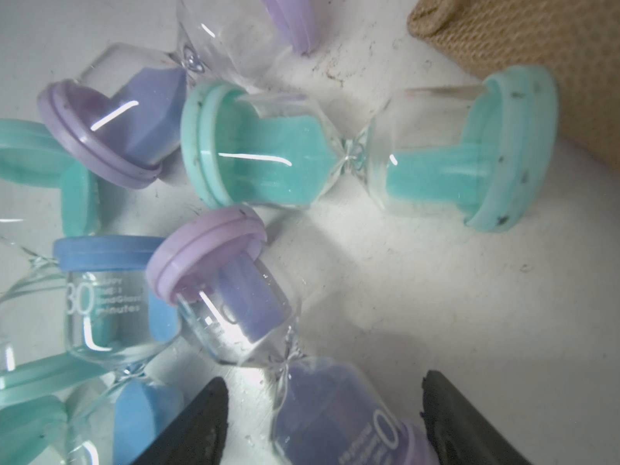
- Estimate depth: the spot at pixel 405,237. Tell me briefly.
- Approximately 10.5 centimetres.
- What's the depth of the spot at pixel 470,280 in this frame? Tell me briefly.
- The depth is 10.0 centimetres.
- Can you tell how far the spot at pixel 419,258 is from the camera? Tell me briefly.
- Close to 10.3 centimetres.
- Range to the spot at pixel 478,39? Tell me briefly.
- Somewhere near 9.6 centimetres.
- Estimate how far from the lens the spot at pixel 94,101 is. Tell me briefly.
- 9.7 centimetres, roughly.
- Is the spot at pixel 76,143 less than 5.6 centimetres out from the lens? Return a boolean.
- False
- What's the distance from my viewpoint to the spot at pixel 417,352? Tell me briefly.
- Looks like 9.9 centimetres.
